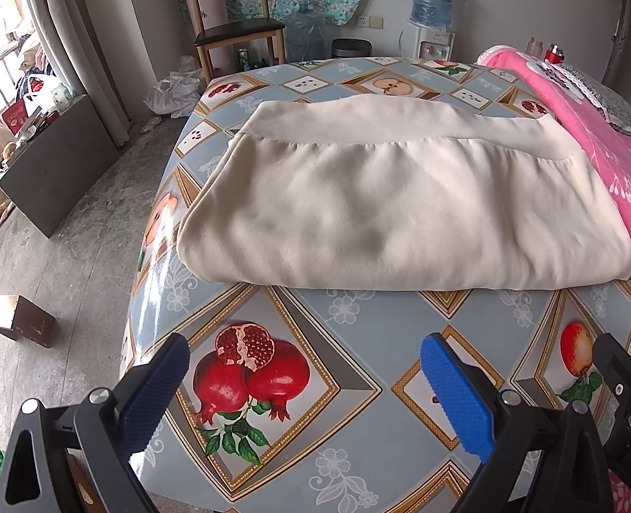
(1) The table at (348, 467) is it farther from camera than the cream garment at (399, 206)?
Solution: no
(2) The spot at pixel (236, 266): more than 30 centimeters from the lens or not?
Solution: no
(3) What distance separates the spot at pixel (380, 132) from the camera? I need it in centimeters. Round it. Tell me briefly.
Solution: Looking through the camera, the spot at pixel (380, 132) is about 27 centimeters away.
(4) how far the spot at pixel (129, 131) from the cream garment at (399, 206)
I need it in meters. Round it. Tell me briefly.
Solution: The distance from the spot at pixel (129, 131) to the cream garment at (399, 206) is 1.62 meters.
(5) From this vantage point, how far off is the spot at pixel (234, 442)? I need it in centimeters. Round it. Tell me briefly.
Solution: The distance between the lens and the spot at pixel (234, 442) is 16 centimeters.
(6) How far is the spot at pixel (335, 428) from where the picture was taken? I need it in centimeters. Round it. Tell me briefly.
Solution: The distance from the camera to the spot at pixel (335, 428) is 16 centimeters.
